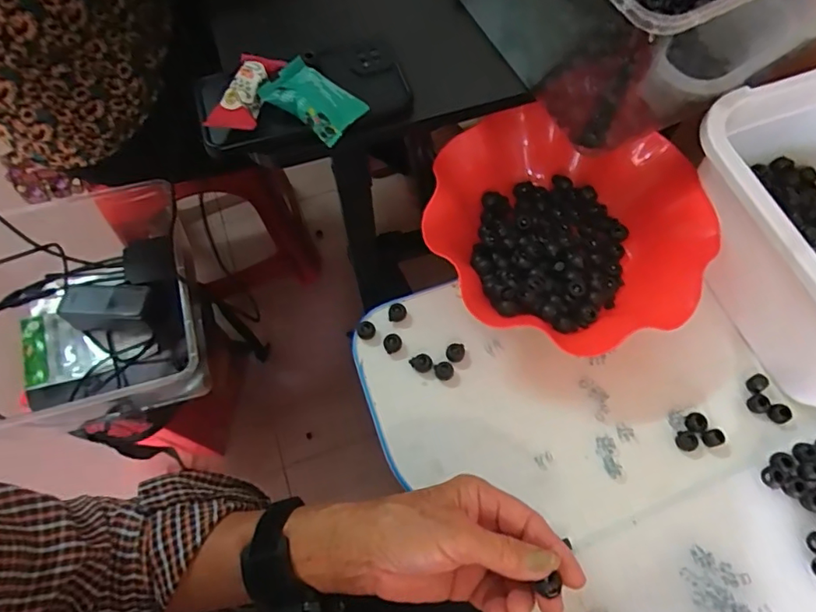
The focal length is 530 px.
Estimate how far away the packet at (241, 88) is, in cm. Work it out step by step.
Opposite edges: (261, 56), (227, 129)
True span ≈ 5.9 cm
Span in the image = √((261 − 227)² + (129 − 56)²) = 81 px
Distance from the camera = focal length × true span / span in the image = 530 × 5.9 / 81 = 38.6 cm
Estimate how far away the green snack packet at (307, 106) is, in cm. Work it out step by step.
Opposite edges: (265, 82), (341, 136)
True span ≈ 7.0 cm
Span in the image = √((341 − 265)² + (136 − 82)²) = 93 px
Distance from the camera = focal length × true span / span in the image = 530 × 7.0 / 93 = 39.9 cm
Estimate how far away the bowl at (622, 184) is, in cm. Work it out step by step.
Opposite edges: (420, 230), (719, 230)
True span ≈ 25.3 cm
Span in the image = 719 − 420 = 299 px
Distance from the camera = focal length × true span / span in the image = 530 × 25.3 / 299 = 44.8 cm
